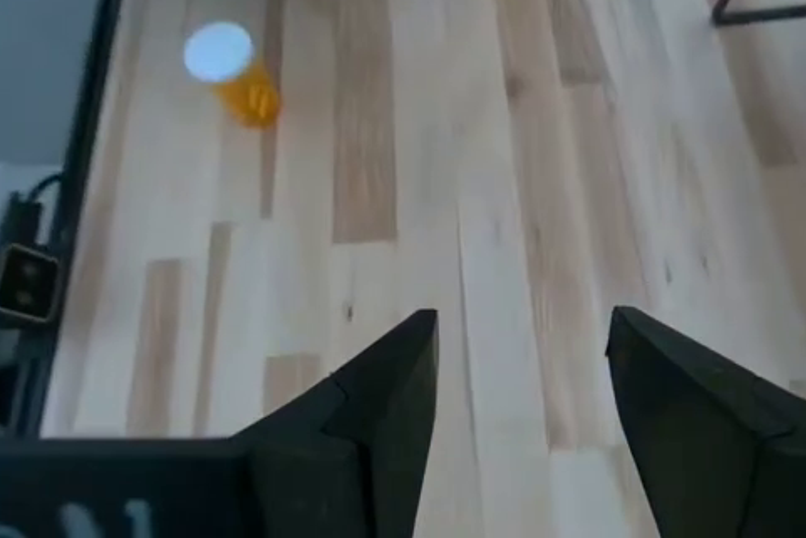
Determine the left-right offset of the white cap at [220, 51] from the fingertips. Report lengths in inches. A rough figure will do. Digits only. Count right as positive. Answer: -7
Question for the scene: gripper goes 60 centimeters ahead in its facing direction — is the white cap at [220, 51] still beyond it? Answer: no
